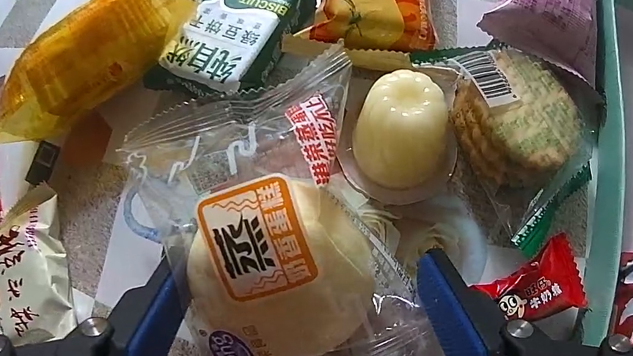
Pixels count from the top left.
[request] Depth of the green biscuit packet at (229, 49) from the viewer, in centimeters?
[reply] 14 centimeters.
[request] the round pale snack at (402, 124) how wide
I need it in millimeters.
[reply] 31 millimeters.
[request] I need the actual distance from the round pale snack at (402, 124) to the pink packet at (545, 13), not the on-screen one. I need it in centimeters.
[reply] 8 centimeters.
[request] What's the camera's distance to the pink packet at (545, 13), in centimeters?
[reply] 12 centimeters.
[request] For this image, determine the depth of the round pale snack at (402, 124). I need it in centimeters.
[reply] 11 centimeters.
